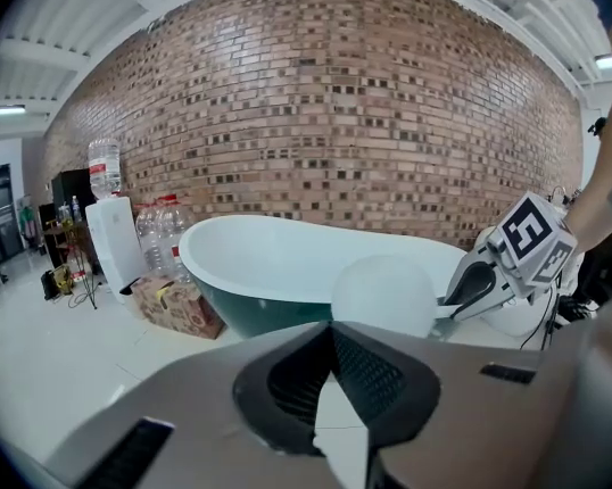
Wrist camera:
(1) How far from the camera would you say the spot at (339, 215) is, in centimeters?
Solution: 101
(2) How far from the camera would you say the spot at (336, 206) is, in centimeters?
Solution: 99
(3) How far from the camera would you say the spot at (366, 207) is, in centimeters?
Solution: 97
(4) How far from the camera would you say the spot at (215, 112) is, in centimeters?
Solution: 83
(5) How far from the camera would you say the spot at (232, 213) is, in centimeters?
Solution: 107
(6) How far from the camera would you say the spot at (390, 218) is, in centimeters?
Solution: 98
